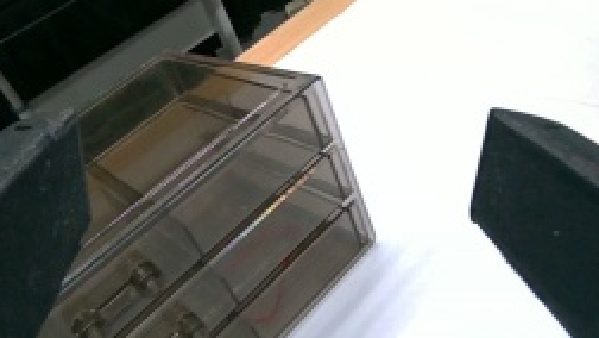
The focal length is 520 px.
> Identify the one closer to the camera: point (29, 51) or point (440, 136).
point (440, 136)
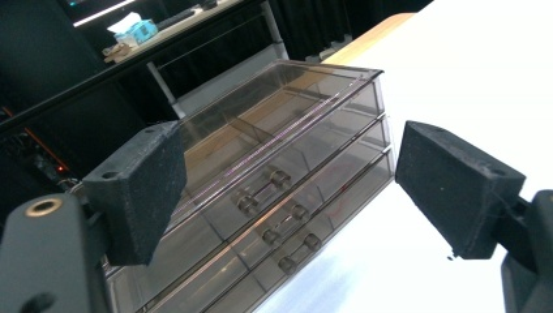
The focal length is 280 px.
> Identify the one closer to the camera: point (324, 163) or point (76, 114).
point (324, 163)
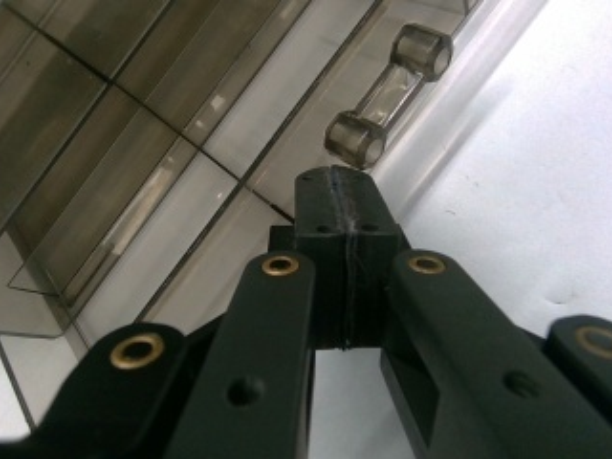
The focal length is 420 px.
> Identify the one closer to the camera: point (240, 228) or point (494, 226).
point (494, 226)
